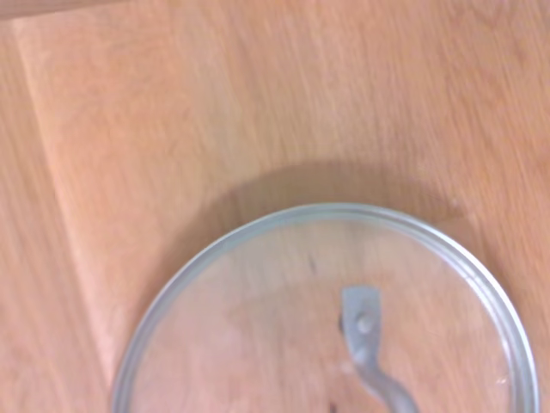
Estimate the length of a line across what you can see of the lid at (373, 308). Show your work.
True span ≈ 14.9 cm
Edges: (149, 308), (513, 308)
Span in the image = 513 - 149 = 364 px
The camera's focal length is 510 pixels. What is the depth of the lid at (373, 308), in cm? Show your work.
Distance = focal length * true span / span in the image = 510 * 14.9 / 364 = 20.9 cm
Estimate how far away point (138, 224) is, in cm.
19.4
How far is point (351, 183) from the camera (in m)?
0.209
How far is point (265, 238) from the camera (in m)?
0.202
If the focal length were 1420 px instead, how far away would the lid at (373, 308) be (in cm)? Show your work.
Distance = focal length * true span / span in the image = 1420 * 14.9 / 364 = 58.1 cm
